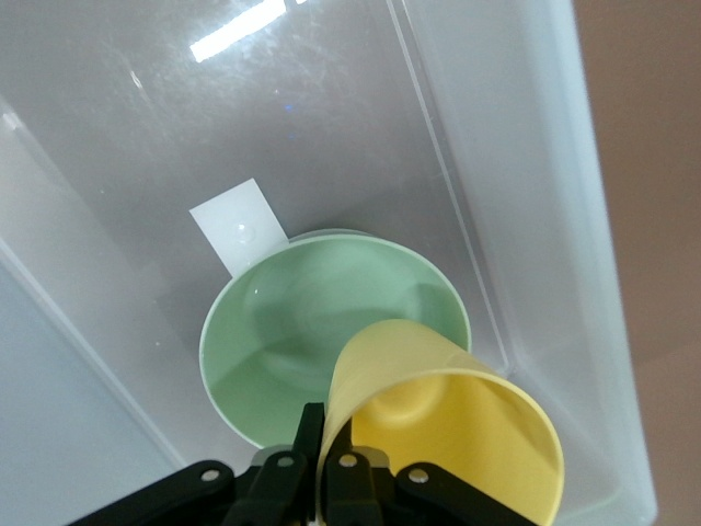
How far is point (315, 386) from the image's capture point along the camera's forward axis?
9.37 inches

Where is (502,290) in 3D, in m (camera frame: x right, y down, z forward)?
(0.085, 0.013, 0.243)

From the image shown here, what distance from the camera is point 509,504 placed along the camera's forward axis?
153 mm

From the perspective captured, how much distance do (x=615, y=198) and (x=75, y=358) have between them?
30.1 cm

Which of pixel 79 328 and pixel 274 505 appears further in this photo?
pixel 79 328

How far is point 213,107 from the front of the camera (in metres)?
0.187

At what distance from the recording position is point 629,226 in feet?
0.778

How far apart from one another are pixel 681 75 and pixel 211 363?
264 mm

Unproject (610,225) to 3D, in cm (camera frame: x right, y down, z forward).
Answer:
(14.4, -2.4, 23.6)

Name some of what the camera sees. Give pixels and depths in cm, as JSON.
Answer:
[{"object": "white label", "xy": [234, 225], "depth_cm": 20.8}, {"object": "yellow cup", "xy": [460, 427], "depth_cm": 19.1}, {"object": "mint-green bowl", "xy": [318, 329], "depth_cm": 23.4}]

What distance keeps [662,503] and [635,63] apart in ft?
1.097

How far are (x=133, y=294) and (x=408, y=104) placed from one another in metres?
0.165

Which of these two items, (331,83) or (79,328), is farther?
(79,328)

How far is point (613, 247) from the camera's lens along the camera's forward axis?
0.792 ft

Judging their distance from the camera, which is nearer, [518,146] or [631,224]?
[518,146]

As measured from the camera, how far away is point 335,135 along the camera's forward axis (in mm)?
198

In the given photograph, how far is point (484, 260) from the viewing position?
234 millimetres

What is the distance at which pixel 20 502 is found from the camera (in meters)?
0.245
